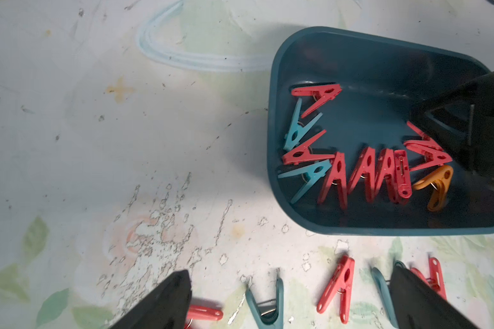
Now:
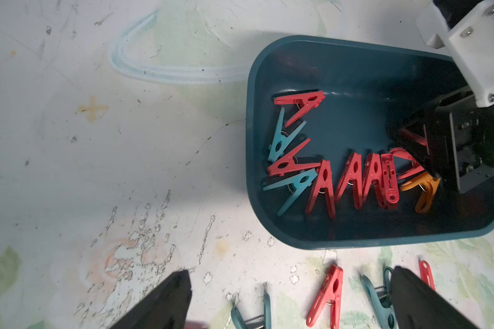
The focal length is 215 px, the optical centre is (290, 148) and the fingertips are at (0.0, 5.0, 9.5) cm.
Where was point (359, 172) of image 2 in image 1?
[372, 166]
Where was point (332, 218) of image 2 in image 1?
[344, 209]
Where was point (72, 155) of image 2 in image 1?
[99, 133]
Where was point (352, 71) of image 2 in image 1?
[370, 66]
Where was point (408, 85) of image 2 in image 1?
[423, 83]
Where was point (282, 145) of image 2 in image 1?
[298, 135]
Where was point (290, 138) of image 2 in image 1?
[306, 128]
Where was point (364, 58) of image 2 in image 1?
[382, 53]
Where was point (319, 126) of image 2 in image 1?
[334, 119]
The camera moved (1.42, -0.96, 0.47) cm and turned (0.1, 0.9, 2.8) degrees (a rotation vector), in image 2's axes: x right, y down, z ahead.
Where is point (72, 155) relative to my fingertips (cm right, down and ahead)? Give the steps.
In image 1: (99, 133)
Lens distortion: small
With the camera's turn undone = (99, 133) rotated by (-0.1, -0.9, -2.8) degrees = (92, 143)
Disparity in x = 92 - 72 = 20 px
Pixels from centre = 92 - 290 = -198 px
Depth = (focal length * move right - pixels from centre * move ahead) / disparity = (215 * 1.42 - (-198) * 0.47) / 20 = (305.3 - (-93.06)) / 20 = 398.36 / 20 = 19.9 cm
Right of the camera = (x - centre x) * depth / focal length = (72 - 290) * 19.9 / 215 = -20.2 cm
Down from the camera = (y - centre y) * depth / focal length = (155 - 148) * 19.9 / 215 = 0.6 cm
From the fingertips = (right, down, depth) - fingertips = (-20.2, 0.6, 19.9) - (0.0, 5.0, 9.5) = (-20.2, -4.4, 10.4) cm
Would closing now pinch that exact spot? no
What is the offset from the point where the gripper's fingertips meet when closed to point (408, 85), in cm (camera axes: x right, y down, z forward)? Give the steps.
In image 1: (423, 83)
Lens distortion: small
With the camera's turn undone = (423, 83) rotated by (-0.1, -0.9, -2.8) degrees = (415, 78)
Disparity in x = 415 - 408 = 7 px, too small to triangulate
Depth ~ 24.8 cm
Right of the camera ~ 13.7 cm
Down from the camera ~ -6.9 cm
From the fingertips = (right, down, depth) - fingertips = (13.7, -6.9, 24.8) - (0.0, 5.0, 9.5) = (13.7, -11.9, 15.3) cm
Would closing now pinch that exact spot? no
